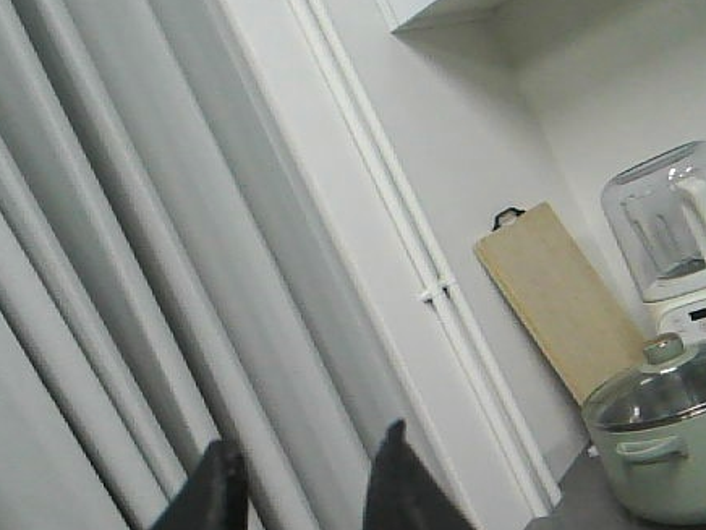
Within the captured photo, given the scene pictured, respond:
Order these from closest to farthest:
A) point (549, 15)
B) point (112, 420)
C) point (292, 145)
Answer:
point (112, 420)
point (292, 145)
point (549, 15)

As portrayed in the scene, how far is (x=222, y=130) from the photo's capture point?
0.956 m

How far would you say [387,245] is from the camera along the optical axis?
1.098 meters

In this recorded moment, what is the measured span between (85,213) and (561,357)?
2.496ft

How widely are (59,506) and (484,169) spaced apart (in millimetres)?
896

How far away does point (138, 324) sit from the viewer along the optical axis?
0.796 metres

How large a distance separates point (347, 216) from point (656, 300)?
1.829 feet

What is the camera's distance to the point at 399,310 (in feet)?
3.513

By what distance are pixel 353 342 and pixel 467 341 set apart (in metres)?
0.207

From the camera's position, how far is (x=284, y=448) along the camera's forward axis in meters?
0.889

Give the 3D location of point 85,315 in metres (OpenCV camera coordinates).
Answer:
(-0.252, 0.047, 0.738)

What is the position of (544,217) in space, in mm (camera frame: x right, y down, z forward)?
(332, -81, 1409)

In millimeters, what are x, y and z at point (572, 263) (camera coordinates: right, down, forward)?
(375, -3, 1396)

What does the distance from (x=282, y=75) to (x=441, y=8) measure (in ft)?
1.284

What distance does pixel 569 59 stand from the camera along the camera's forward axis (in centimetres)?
149.2

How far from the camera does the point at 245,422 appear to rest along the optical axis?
0.841 meters

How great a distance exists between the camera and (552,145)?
155.1cm

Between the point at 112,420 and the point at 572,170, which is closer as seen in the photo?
the point at 112,420

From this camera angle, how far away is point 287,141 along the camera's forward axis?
101.7 centimetres

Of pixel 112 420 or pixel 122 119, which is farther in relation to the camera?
pixel 122 119

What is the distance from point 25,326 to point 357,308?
1.429 ft

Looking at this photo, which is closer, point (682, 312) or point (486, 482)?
point (486, 482)

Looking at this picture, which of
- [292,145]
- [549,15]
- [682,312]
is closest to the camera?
[292,145]
